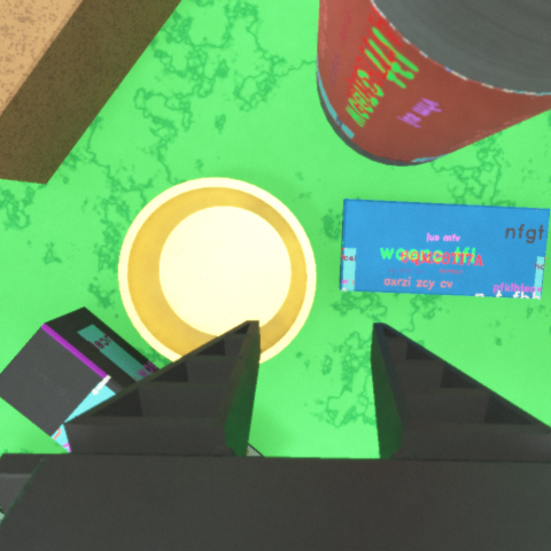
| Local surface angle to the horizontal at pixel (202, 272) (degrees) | 0 |
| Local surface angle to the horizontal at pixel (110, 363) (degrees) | 90 |
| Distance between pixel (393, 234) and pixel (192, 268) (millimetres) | 80 |
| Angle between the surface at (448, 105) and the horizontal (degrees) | 90 |
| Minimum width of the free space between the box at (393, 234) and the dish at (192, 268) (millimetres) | 12 |
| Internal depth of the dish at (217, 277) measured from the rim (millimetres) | 16 |
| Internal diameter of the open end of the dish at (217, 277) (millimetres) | 65 |
